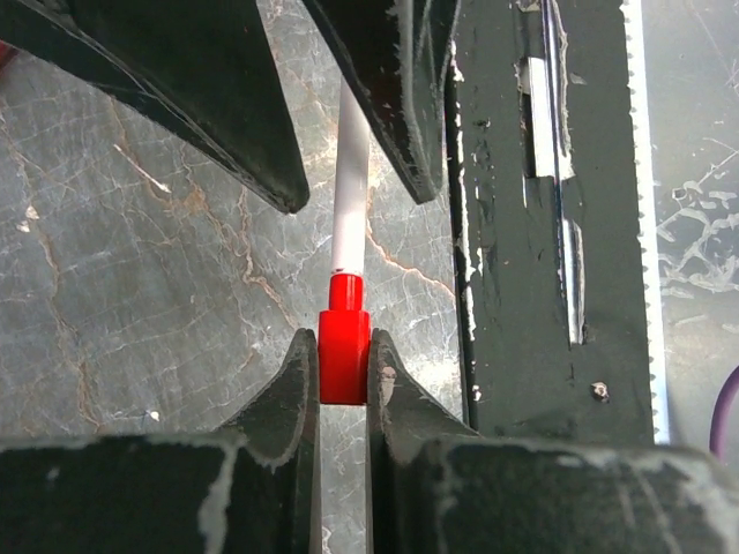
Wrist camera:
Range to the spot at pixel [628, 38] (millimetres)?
306
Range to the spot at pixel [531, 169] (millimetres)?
291
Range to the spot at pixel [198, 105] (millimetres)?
102
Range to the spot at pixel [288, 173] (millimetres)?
136
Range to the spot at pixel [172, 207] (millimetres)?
240
